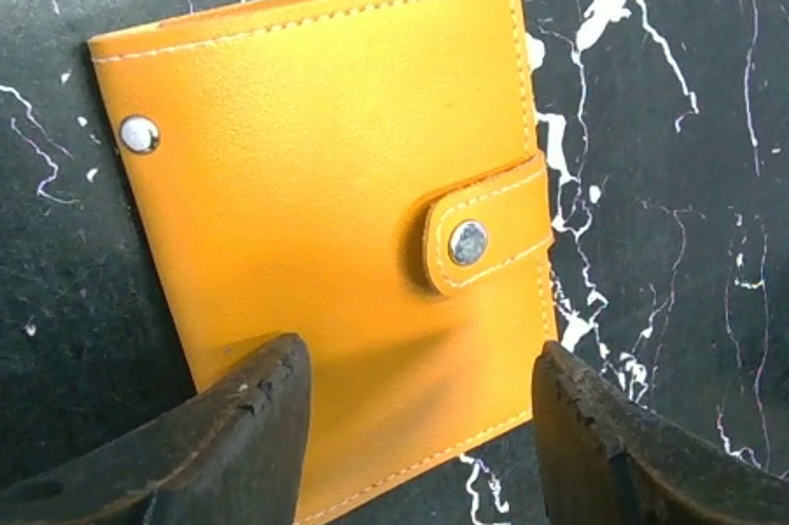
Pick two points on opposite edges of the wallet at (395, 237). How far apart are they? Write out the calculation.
Actual span: about 8.1 cm
Endpoints: (164, 293), (547, 202)
Apparent span = sqrt((547 - 164)^2 + (293 - 202)^2) = 394 px
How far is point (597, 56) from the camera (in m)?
0.189
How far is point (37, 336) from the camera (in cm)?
13.3
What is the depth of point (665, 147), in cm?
21.1
